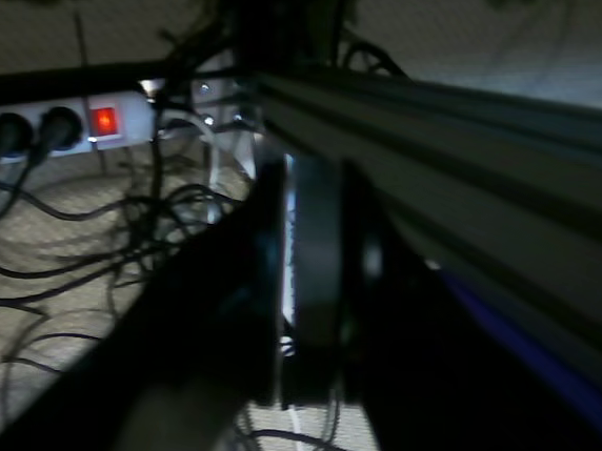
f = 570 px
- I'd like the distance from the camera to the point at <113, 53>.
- 0.343 m.
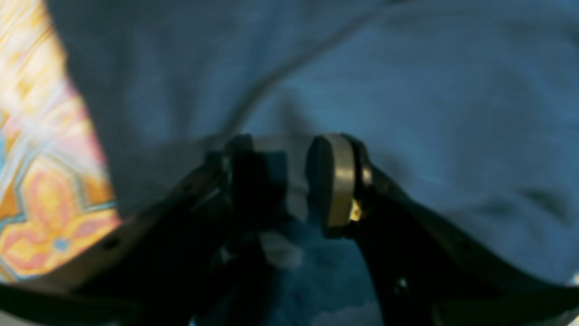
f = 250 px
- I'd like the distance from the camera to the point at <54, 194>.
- 0.125 m.
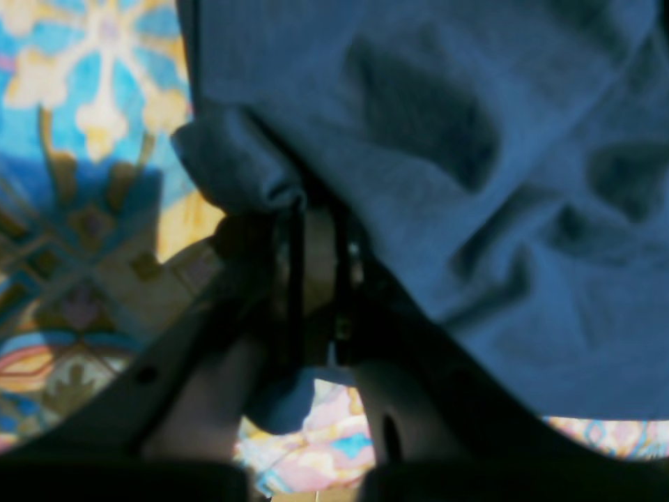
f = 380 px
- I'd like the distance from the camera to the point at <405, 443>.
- 0.074 m.
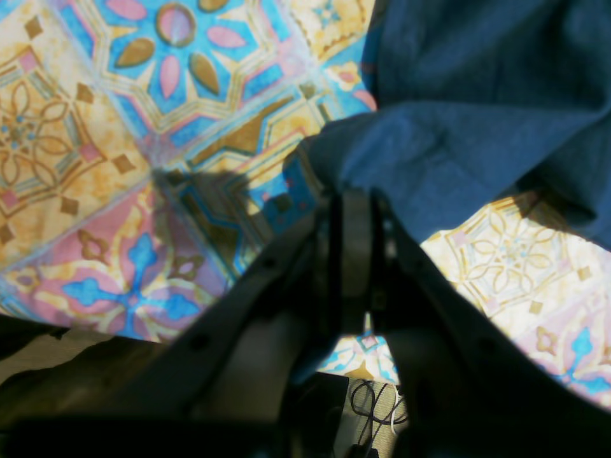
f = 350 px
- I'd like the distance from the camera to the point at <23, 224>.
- 0.184 m.
